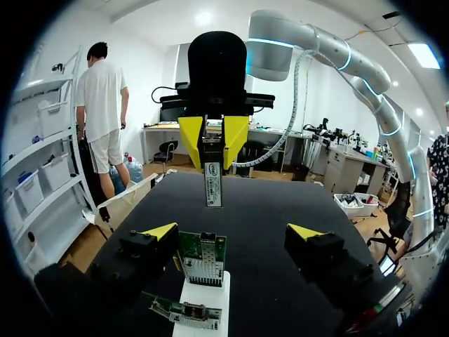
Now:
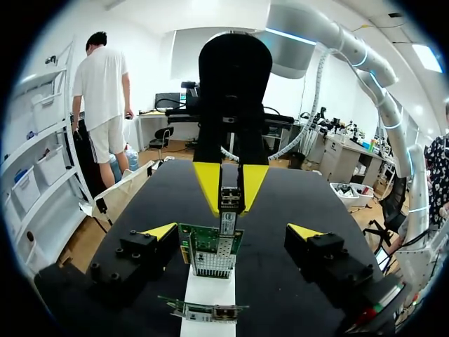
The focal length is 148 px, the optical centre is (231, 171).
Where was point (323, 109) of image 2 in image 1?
[325, 120]
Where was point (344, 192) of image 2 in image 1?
[348, 202]
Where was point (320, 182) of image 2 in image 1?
[321, 192]
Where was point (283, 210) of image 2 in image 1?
[282, 220]
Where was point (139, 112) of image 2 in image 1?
[144, 125]
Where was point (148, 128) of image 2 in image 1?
[152, 142]
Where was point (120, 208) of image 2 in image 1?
[122, 217]
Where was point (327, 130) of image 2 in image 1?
[330, 141]
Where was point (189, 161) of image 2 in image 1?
[191, 174]
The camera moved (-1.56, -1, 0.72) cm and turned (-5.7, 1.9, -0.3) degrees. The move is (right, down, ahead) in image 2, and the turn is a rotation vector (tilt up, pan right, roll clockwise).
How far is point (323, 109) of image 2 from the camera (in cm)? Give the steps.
In image 1: (325, 120)
Lens distortion: too large to triangulate
Depth ≈ 173.0 cm
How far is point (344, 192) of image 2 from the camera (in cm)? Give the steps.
In image 1: (348, 202)
Lens distortion: too large to triangulate
Depth ≈ 148.9 cm
